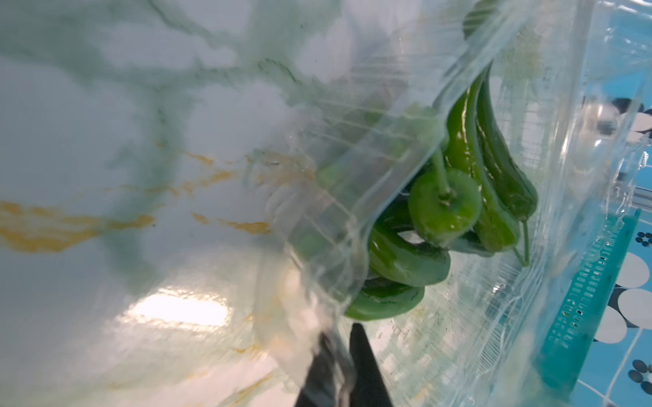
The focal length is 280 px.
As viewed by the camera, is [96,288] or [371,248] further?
[371,248]

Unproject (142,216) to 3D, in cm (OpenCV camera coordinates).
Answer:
(-5.1, 0.3, 8.1)

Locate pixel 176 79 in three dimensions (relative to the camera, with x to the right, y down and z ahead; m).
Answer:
(-0.040, -0.031, 0.074)

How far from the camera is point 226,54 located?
7.9cm

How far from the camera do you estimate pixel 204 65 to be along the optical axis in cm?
7.7

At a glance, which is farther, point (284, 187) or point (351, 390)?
point (284, 187)

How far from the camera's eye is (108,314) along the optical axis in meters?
0.085

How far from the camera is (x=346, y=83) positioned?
0.356 ft

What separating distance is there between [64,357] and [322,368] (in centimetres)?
7.0

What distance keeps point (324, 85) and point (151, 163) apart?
6.2cm

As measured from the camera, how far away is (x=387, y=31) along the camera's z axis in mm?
113

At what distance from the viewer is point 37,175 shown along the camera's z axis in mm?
65

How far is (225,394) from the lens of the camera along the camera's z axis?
0.125 metres

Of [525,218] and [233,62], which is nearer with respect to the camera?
[233,62]

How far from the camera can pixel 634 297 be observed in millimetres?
604

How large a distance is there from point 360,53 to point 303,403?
109mm

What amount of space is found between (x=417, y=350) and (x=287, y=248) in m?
0.199
